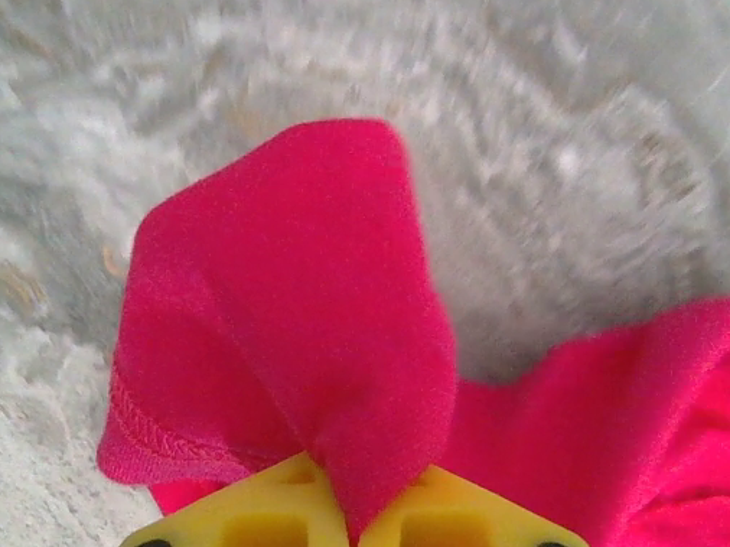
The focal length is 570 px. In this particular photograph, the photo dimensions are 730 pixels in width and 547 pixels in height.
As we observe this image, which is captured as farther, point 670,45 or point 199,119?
point 670,45

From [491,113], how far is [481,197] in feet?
0.154

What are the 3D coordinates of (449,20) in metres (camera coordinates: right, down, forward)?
(0.045, -0.136, 0.304)

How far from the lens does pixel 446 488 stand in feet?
0.249

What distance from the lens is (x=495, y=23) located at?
0.314 m

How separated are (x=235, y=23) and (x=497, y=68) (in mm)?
142

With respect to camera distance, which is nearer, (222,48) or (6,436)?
(6,436)

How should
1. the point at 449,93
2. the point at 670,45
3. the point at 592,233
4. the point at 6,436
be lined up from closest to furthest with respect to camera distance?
the point at 6,436
the point at 449,93
the point at 592,233
the point at 670,45

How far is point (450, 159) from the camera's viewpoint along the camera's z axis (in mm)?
301

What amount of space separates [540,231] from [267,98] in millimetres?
164

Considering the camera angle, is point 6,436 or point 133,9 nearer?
point 6,436

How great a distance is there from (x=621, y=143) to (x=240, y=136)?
0.736 feet

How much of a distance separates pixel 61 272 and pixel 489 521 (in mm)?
225

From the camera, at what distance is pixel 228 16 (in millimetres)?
265

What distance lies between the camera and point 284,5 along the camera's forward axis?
27.4cm

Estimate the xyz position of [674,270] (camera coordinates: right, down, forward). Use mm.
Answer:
(189, -2, 350)

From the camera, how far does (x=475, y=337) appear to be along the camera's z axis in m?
0.303

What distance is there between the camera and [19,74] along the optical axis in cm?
23.4

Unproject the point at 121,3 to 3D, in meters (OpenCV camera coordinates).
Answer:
(-0.110, -0.122, 0.249)

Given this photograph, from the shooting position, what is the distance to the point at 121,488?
24.2cm

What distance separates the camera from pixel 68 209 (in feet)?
0.783

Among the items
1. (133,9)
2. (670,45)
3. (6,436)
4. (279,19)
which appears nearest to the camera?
(6,436)
